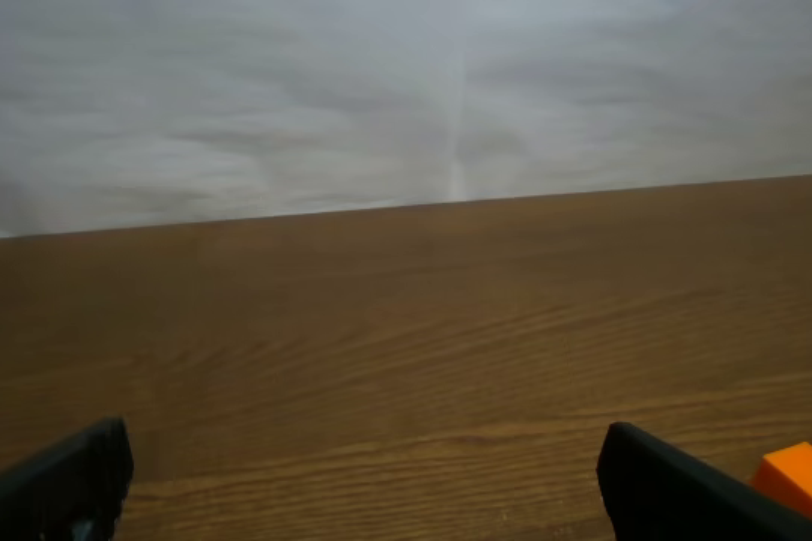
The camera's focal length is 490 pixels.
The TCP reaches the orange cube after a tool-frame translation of 8 inches right, 4 inches down and 3 inches forward.
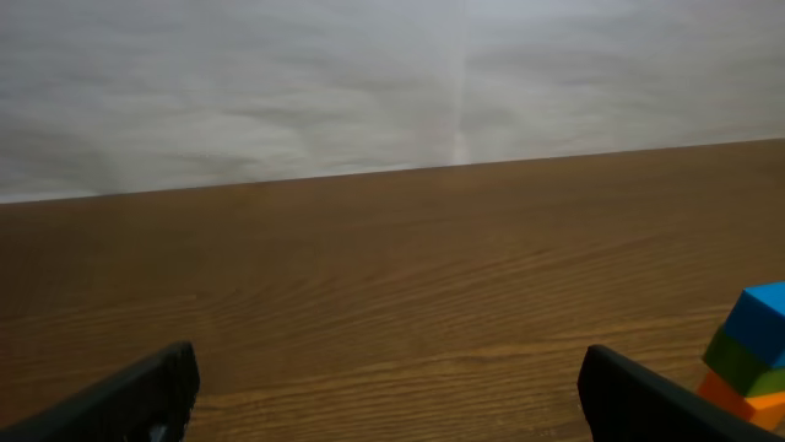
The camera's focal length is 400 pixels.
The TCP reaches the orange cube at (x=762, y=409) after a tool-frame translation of 8 inches right, 4 inches down and 3 inches forward.
